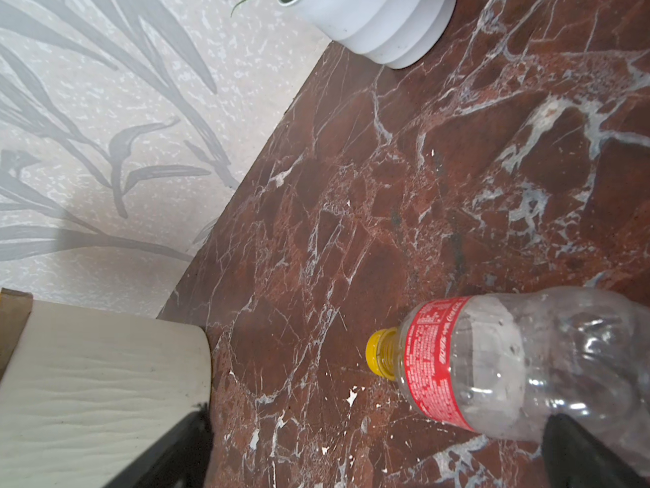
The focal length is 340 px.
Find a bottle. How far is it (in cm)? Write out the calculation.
Position in the image: (496, 361)
Endpoints: (509, 439), (546, 289)
Apparent span = sqrt((546 - 509)**2 + (439 - 289)**2) = 154 px
True span ~ 6.0 cm
Distance = focal length * true span / apparent span = 340 * 6.0 / 154 = 13.2 cm
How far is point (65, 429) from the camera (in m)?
0.338
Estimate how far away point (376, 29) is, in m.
0.269
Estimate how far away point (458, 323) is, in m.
0.156
